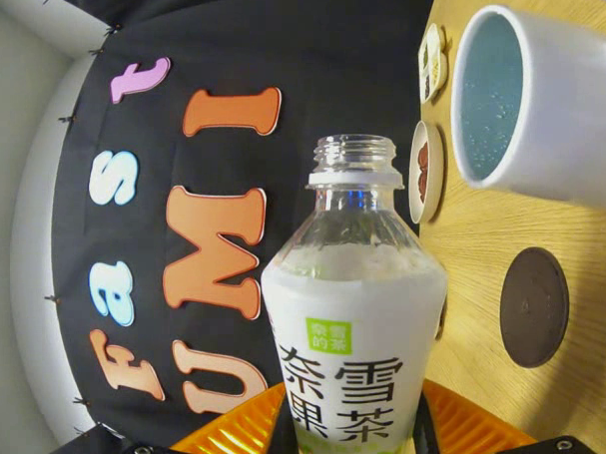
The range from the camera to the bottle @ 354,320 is 8.0 cm.
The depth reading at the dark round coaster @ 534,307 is 20.7 cm.
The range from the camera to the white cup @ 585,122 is 5.7 cm.
